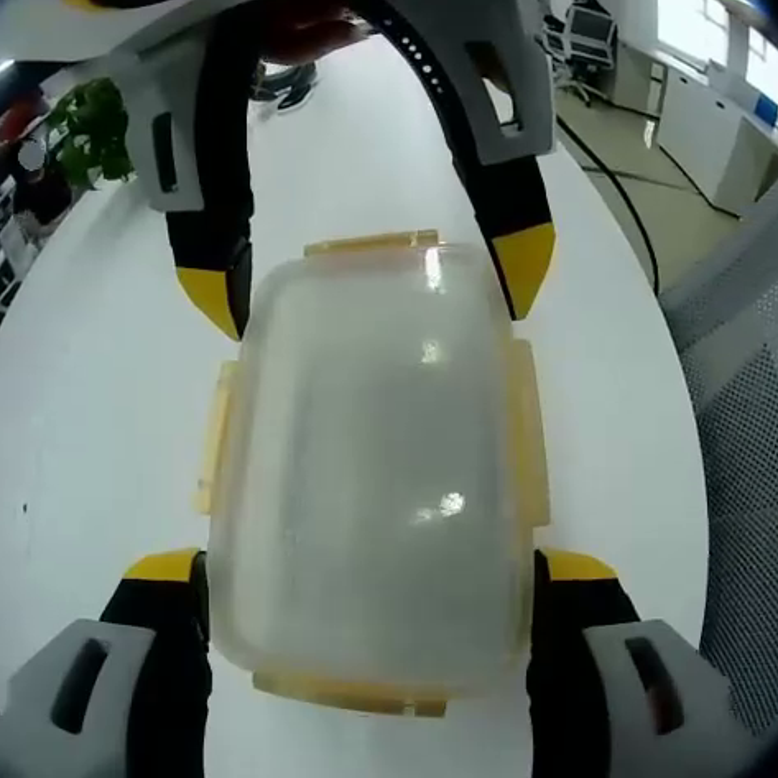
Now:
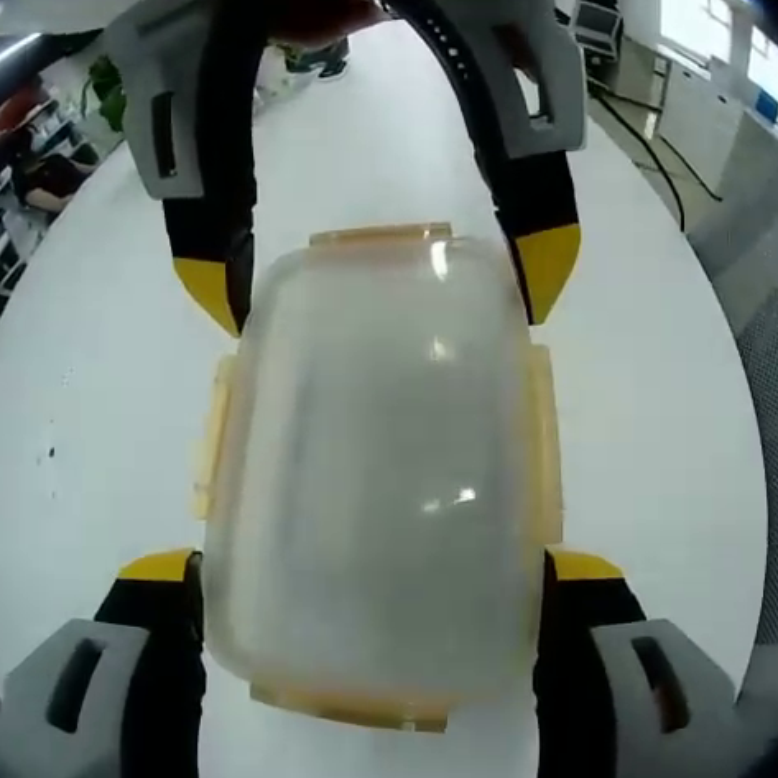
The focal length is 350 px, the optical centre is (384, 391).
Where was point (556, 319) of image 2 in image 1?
hidden
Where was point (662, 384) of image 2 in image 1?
[572, 514]
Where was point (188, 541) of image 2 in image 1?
hidden
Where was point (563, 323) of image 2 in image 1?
hidden
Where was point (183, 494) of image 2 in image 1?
[118, 568]
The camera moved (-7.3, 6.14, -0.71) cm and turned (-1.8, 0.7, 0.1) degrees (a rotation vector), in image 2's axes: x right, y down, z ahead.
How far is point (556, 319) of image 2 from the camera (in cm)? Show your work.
Same point in image 1: hidden, so can't triangulate
Depth ~ 18.7 cm
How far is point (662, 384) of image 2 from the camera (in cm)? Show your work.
Same point in image 1: (572, 514)
Lens distortion: too large to triangulate
Depth ~ 16.0 cm
